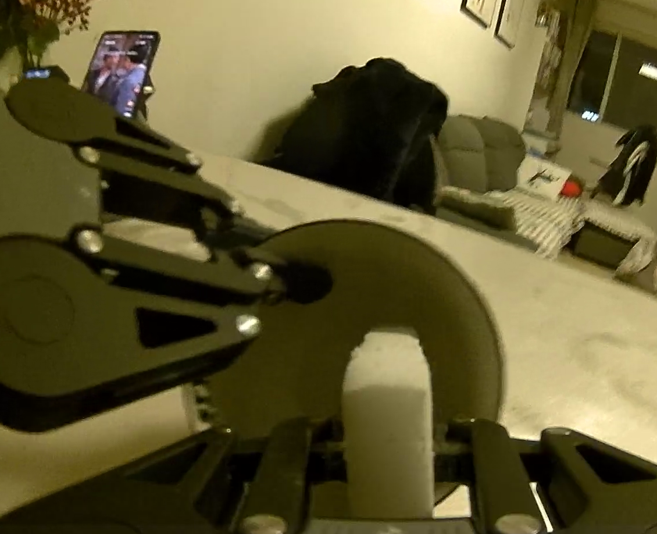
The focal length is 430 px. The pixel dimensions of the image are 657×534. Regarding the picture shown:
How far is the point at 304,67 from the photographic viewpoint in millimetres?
1407

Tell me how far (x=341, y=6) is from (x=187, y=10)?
2.226 feet

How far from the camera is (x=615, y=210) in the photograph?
128.48 inches

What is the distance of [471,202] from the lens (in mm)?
1318

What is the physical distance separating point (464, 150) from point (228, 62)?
158.4cm

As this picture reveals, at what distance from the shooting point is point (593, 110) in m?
4.26

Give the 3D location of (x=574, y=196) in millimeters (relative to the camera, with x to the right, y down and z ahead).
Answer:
(2028, -629, 3174)

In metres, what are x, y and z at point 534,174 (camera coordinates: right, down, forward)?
(1.618, -0.770, 3.132)

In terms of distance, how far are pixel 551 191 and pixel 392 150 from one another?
2323 millimetres

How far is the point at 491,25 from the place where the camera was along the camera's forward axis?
2549 mm

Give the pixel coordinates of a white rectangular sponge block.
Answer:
[389,429]

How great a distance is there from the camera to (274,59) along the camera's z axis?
1.27 metres

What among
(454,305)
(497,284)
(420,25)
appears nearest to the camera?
(454,305)

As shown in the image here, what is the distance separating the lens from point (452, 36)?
218.9cm

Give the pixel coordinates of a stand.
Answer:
[146,96]

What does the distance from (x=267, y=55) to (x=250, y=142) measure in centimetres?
28.7

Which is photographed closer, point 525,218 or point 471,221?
point 471,221

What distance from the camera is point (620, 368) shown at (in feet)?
0.93

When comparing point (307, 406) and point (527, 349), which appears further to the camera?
point (527, 349)
